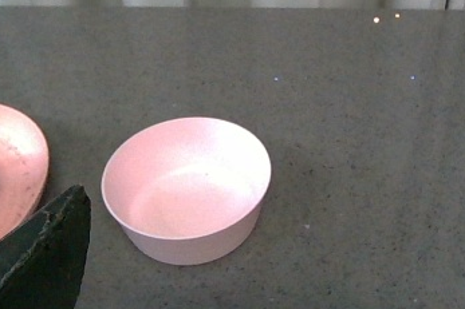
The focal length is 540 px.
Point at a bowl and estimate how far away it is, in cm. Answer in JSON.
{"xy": [184, 185], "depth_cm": 43.3}
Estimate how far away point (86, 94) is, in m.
0.553
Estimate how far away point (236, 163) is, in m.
0.435
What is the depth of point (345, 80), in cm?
57.2
